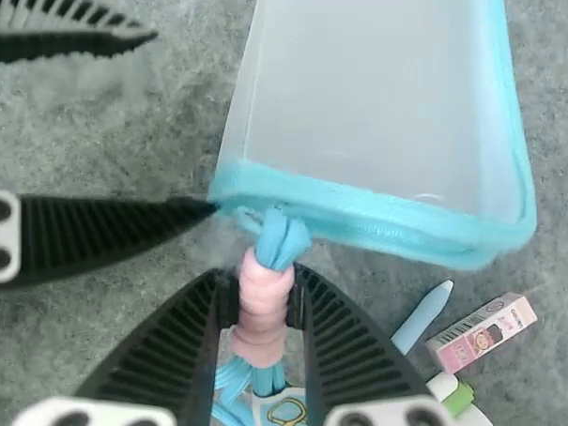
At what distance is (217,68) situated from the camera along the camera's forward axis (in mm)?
232

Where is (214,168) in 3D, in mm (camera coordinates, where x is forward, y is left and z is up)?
(230, 38, 24)

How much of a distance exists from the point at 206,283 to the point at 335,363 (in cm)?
4.1

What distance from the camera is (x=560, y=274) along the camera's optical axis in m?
0.248

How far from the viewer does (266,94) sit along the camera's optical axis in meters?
0.228

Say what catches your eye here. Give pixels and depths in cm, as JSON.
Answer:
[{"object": "blue pen", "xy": [422, 320], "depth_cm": 23.4}, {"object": "pink box", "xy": [482, 330], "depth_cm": 22.8}]

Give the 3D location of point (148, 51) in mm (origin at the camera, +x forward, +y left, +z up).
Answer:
(230, 73, 87)

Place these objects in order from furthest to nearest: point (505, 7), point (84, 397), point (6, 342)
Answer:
point (505, 7), point (6, 342), point (84, 397)

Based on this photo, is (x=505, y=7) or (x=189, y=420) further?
(x=505, y=7)

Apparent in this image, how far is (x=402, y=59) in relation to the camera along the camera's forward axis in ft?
0.779

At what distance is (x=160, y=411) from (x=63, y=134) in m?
0.192

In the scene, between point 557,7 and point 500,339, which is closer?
point 500,339

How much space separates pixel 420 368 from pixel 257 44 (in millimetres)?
202

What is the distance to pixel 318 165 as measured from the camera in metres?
0.223

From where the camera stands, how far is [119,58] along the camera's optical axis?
0.228 metres

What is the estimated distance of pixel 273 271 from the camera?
0.379 ft

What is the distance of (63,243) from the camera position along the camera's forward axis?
107 mm

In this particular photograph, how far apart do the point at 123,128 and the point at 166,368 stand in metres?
0.171
